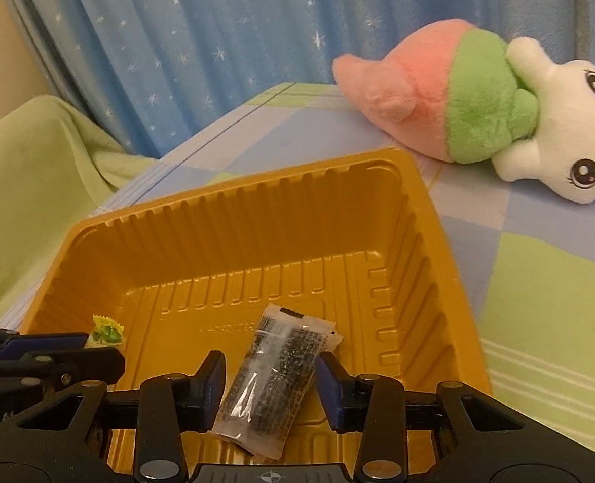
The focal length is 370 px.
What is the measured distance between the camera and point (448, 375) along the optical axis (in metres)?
0.141

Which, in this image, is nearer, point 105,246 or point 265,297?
point 265,297

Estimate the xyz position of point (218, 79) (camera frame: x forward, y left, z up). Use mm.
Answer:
(774, 169, 361)

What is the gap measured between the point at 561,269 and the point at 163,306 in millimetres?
304

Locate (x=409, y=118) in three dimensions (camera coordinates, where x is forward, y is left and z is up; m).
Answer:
(0.292, -0.093, 0.102)

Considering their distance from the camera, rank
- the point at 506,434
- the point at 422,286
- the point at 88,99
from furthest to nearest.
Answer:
1. the point at 88,99
2. the point at 422,286
3. the point at 506,434

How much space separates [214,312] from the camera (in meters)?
0.266

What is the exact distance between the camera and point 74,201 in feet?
3.619

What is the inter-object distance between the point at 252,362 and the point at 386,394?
12.9cm

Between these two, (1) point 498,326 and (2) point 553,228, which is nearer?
(1) point 498,326

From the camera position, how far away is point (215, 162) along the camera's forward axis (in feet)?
1.454

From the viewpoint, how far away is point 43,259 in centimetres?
104.3

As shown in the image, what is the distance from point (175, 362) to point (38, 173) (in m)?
1.089

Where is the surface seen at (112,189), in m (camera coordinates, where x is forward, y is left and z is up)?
(1.108, 0.586, 0.177)

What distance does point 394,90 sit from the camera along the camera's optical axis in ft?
0.844

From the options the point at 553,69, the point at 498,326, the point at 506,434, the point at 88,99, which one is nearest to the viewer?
the point at 506,434

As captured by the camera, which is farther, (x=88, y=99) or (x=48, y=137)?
(x=88, y=99)

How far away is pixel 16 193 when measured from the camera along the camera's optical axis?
3.091 ft

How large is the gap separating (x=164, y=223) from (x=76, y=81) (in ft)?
3.746

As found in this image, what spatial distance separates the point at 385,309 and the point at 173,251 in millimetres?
164

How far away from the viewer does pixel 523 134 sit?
0.267 m

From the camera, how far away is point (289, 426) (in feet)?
0.592

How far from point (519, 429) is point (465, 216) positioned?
24.5cm
